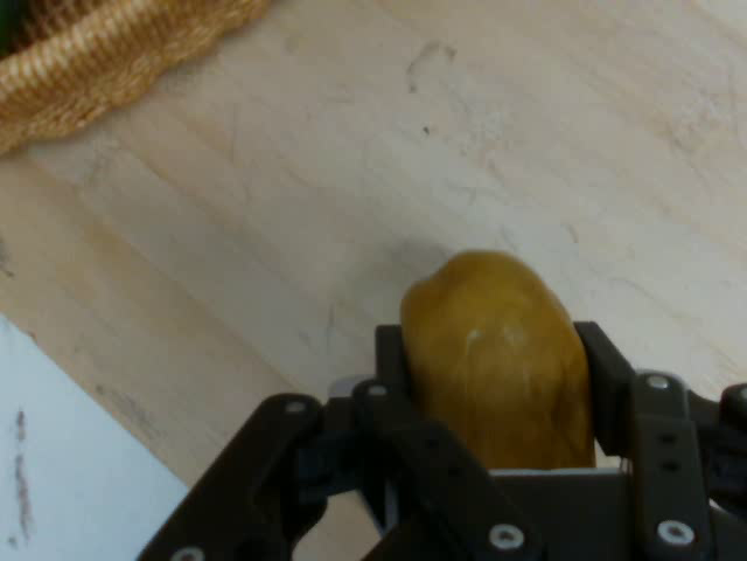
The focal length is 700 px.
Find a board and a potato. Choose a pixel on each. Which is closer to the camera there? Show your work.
Board: pixel (351, 210), depth ≈ 22.0 cm
Potato: pixel (496, 357), depth ≈ 15.6 cm
Compare the depths: 15.6 < 22.0
Closer to the camera: potato
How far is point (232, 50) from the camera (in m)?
0.233
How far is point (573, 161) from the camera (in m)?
0.222
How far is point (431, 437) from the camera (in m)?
0.118
